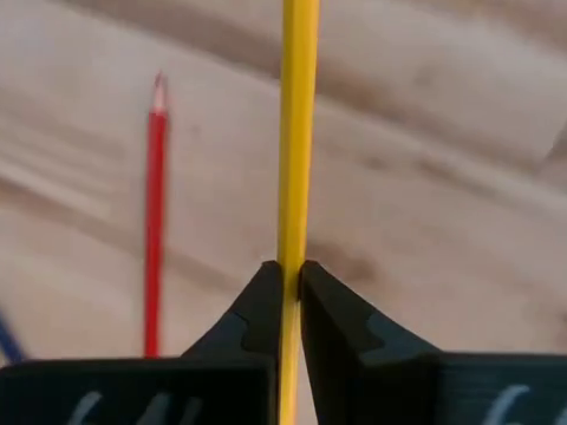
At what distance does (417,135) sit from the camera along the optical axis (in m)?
0.160

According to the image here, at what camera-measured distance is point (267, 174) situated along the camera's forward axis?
170 mm

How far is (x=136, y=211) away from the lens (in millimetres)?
180

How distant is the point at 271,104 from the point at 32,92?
11.6 centimetres

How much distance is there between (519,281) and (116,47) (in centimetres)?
20.1

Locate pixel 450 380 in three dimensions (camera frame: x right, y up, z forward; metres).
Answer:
(0.016, -0.016, 0.037)

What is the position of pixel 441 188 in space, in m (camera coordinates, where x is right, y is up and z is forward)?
(0.065, 0.010, 0.163)

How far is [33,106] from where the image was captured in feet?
0.577

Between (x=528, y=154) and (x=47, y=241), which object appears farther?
(x=47, y=241)

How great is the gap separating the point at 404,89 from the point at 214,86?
0.258ft

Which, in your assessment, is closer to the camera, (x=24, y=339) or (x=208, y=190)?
(x=208, y=190)

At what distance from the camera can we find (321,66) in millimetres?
158

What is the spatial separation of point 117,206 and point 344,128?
11.2 cm

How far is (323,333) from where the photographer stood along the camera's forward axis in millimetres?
76

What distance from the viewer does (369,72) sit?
157mm

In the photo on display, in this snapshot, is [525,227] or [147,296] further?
[147,296]

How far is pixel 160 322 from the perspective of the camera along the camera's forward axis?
0.629ft
